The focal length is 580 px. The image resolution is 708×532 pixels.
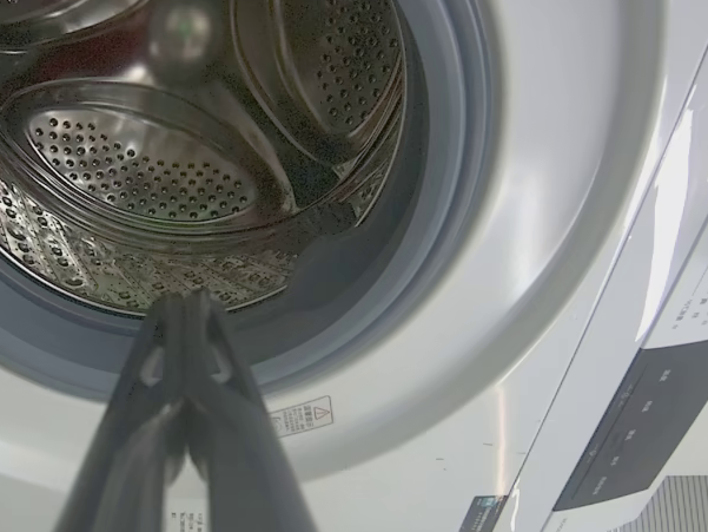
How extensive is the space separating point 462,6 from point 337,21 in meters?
0.376

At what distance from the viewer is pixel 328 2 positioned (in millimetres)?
619

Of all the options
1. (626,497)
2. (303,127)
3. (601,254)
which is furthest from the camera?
(303,127)

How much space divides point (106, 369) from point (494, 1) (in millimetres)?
301

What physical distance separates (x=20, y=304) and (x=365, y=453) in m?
0.259

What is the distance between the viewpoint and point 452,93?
30.7cm

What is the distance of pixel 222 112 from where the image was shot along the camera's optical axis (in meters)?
0.667

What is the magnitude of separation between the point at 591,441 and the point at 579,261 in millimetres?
152

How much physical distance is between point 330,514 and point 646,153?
0.992 ft

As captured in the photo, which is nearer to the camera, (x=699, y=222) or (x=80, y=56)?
(x=699, y=222)

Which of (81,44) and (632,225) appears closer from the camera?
(632,225)

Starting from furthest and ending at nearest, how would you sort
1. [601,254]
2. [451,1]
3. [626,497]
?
[626,497], [601,254], [451,1]

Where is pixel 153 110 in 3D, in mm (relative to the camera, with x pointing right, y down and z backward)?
(-229, -182, -648)

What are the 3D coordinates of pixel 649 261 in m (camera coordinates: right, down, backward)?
(0.156, -0.002, -0.368)

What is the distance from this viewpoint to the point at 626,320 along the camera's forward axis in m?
0.388

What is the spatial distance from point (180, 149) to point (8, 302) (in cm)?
36.9

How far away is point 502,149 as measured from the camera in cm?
33.0

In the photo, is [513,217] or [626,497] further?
[626,497]

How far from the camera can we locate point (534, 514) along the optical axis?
47.7 cm

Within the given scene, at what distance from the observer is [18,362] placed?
34.0 cm

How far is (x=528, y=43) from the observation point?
0.999 feet

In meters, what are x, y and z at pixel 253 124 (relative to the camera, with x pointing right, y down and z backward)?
(-0.117, -0.166, -0.682)

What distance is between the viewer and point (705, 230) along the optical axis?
0.366 m
